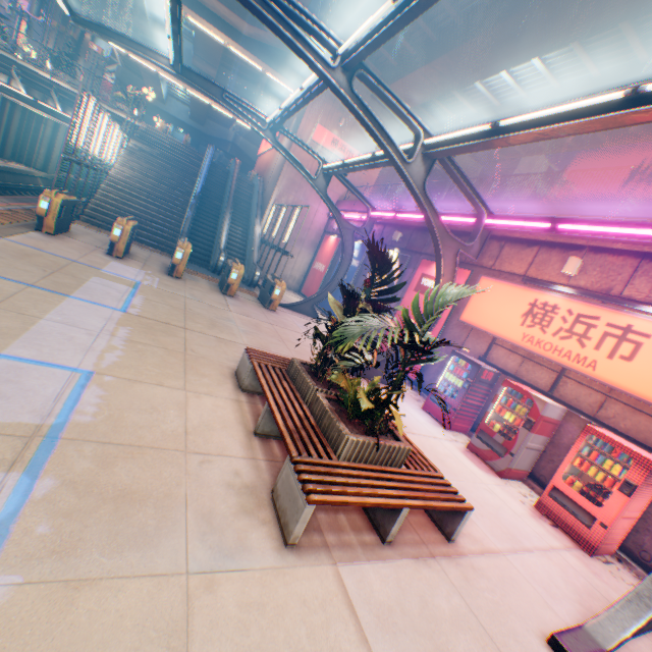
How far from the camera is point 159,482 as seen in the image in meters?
3.43

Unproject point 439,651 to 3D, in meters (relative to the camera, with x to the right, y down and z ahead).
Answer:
(1.04, 2.99, 3.00)

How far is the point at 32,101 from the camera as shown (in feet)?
71.0

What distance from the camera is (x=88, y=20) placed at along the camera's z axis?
10.4 m

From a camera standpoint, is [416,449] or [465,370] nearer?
[416,449]

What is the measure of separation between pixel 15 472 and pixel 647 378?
385 inches

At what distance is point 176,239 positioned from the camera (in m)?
17.2

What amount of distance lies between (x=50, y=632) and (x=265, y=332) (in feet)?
28.4

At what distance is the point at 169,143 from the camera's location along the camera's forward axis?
2172cm

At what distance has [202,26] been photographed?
757 inches

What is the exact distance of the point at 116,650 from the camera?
209cm

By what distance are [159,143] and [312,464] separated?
79.1 ft

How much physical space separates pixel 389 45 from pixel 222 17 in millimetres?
9670

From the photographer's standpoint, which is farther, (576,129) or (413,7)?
(576,129)

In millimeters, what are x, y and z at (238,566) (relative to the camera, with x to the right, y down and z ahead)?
(-786, 2174, 2941)

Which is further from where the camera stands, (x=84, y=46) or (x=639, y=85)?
(x=84, y=46)

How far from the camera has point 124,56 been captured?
39125 millimetres

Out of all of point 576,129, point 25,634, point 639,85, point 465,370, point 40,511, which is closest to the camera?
point 25,634

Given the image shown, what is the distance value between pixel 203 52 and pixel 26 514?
33.5 metres

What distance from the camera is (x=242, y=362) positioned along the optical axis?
21.3ft

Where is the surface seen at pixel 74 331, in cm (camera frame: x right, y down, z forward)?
(-428, 10, 556)

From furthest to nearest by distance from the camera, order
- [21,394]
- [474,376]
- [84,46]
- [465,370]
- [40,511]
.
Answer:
[84,46]
[465,370]
[474,376]
[21,394]
[40,511]

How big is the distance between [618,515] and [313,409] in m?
5.75
